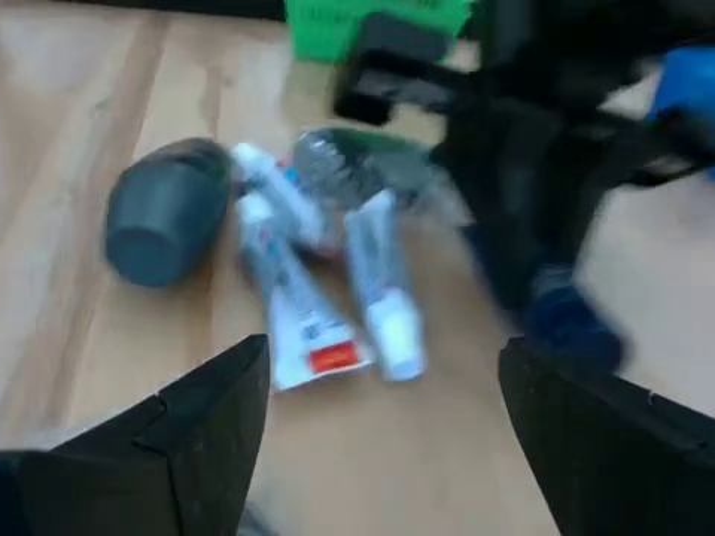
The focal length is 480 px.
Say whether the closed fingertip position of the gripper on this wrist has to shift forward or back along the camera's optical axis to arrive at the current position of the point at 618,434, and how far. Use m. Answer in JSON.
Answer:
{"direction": "back", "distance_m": 0.040}

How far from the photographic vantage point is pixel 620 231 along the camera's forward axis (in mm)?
295

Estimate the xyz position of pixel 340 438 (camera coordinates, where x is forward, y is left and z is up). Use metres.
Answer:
(0.169, 0.006, -0.060)

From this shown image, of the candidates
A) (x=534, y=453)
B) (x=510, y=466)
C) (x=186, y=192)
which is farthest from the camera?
(x=186, y=192)

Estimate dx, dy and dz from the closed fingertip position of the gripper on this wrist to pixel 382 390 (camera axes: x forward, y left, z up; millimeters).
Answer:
(77, -4, -28)

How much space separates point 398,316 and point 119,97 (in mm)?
249

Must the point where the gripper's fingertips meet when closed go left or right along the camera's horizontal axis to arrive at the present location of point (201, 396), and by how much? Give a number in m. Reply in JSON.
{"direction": "left", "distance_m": 0.029}

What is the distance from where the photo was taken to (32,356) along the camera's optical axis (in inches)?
6.64

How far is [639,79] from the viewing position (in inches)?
7.62

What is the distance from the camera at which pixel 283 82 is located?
369mm

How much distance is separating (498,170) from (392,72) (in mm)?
56

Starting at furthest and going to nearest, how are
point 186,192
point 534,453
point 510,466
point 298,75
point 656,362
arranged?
point 298,75, point 656,362, point 186,192, point 510,466, point 534,453

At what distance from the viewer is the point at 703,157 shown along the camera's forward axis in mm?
216

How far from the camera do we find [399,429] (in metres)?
0.17

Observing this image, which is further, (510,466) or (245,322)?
(245,322)

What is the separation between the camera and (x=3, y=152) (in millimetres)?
251

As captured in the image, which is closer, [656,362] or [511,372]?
[511,372]

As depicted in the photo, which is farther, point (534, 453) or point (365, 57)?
point (365, 57)

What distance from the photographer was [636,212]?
316 millimetres

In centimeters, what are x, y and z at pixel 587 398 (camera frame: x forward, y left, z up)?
(7.6, -3.6, -2.0)

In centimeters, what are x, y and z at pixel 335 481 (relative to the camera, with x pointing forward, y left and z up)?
(15.7, 0.7, -7.0)

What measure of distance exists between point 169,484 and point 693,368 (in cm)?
24.2

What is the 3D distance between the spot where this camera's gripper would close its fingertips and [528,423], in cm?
3.3

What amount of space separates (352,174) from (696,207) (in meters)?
0.23

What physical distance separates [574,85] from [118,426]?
0.645 ft

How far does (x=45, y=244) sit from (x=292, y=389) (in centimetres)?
13.1

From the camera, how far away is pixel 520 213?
0.629 ft
